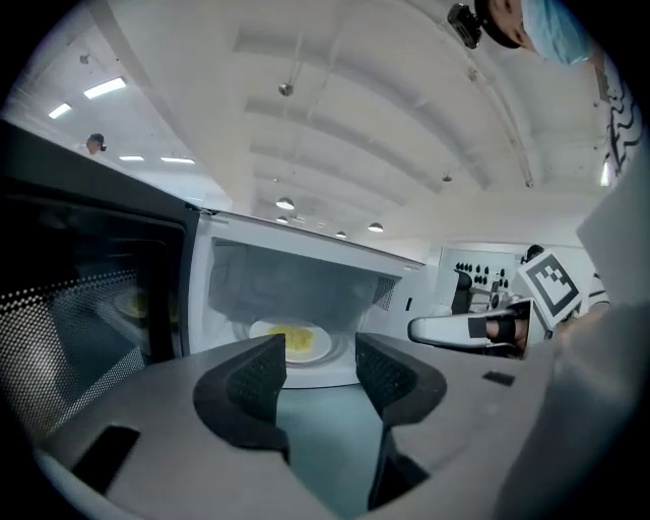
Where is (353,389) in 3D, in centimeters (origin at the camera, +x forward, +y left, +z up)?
(23.4, -5.5, -24.2)

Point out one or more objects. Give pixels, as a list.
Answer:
- pale blue table [326,428]

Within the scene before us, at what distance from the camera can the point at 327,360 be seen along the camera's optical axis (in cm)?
24.4

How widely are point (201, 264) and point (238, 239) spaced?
2.12 inches

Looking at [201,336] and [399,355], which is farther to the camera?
[201,336]

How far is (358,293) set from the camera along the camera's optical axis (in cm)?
35.5

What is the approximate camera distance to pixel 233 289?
370mm

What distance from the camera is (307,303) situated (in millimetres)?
476

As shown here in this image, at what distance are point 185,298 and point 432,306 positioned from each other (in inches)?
13.97

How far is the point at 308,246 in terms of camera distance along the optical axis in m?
0.19

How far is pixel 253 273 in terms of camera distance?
425mm

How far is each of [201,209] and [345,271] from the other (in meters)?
0.37

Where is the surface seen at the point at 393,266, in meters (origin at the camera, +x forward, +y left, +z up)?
(0.227, -0.108, -0.010)

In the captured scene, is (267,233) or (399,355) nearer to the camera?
(399,355)

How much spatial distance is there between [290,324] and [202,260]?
23.2 cm

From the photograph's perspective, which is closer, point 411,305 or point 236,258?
point 411,305

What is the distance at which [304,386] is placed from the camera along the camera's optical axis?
0.682 ft

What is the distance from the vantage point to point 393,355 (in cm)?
6.2
